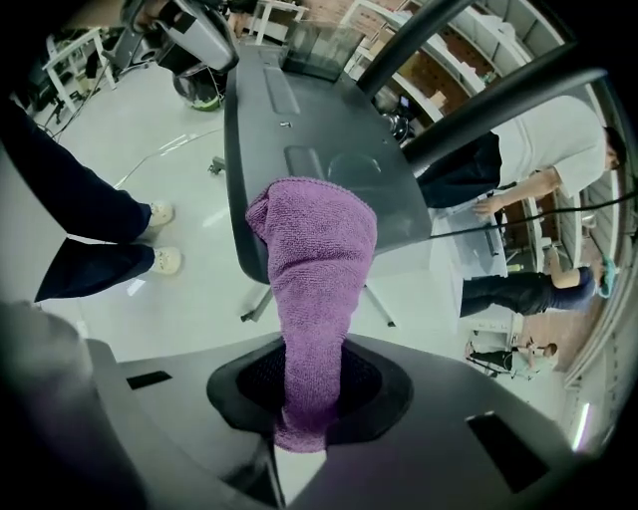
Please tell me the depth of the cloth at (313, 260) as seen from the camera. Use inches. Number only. 3.6
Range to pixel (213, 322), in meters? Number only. 0.552
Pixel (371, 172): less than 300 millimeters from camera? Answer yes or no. Yes.
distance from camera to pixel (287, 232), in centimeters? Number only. 9.4
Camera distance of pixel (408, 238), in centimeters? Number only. 15.7
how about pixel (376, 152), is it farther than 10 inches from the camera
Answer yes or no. No.
